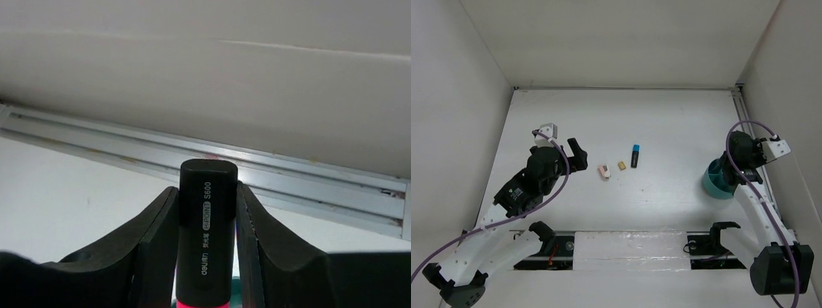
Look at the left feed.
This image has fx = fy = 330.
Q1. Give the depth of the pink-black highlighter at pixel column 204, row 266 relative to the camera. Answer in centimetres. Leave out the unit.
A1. 14.4

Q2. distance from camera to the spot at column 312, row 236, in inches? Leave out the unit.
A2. 12.5

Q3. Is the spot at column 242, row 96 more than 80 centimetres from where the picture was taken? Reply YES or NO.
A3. NO.

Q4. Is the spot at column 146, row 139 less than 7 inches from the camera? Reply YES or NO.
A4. NO.

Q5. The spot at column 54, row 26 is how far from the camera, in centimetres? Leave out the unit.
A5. 33.5

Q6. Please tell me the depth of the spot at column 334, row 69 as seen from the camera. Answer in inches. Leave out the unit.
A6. 10.2

